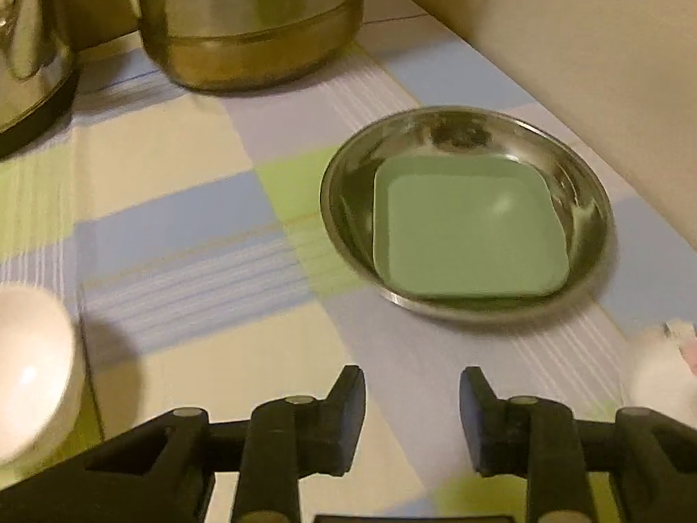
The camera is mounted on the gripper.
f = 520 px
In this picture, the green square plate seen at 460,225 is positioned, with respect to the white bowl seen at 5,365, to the right.
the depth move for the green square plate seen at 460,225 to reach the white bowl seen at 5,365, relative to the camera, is closer
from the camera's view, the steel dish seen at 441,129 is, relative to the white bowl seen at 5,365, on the right.
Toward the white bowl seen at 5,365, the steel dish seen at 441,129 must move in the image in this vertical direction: down.
